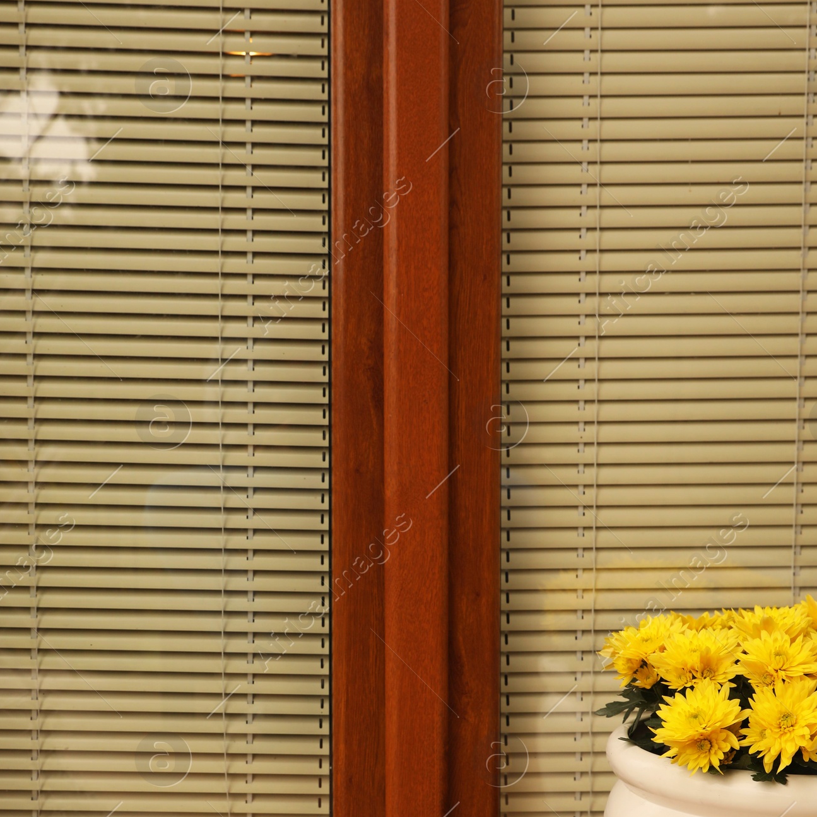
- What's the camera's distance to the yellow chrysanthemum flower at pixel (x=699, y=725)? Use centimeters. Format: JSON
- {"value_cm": 123.6}
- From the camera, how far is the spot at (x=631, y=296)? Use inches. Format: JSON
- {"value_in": 60.6}
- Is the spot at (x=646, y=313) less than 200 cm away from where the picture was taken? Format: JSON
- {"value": true}
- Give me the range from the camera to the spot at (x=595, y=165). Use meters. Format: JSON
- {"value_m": 1.527}
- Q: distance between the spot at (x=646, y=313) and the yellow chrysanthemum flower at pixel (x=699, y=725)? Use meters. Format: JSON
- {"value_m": 0.486}
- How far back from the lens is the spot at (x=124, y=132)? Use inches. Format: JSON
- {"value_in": 60.0}
